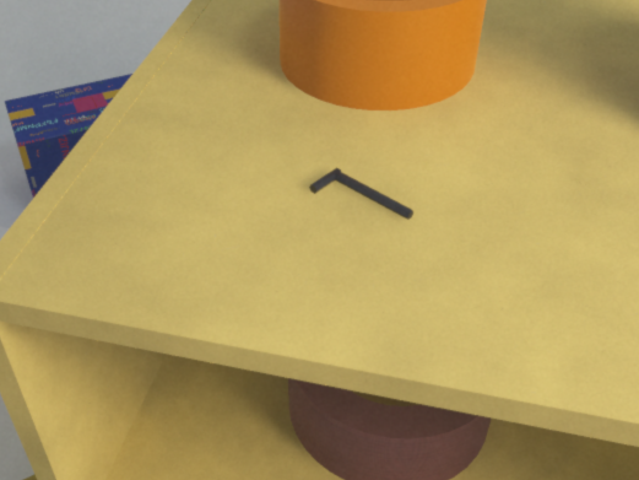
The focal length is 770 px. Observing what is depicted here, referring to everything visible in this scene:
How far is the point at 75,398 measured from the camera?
1.142ft

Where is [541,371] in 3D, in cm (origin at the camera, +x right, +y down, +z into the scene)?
(7.0, 4.2, 24.6)

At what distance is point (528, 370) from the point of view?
246mm

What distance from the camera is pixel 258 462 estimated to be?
410 mm

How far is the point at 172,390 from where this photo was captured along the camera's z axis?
444 millimetres

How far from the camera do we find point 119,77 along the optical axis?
0.603 meters

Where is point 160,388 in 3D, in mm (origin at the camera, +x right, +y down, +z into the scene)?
(-94, 87, 445)

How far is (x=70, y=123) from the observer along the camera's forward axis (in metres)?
0.553

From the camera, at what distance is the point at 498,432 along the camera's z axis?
42.8cm

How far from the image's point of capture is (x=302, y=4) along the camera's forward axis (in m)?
0.345

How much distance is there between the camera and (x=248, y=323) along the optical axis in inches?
10.17
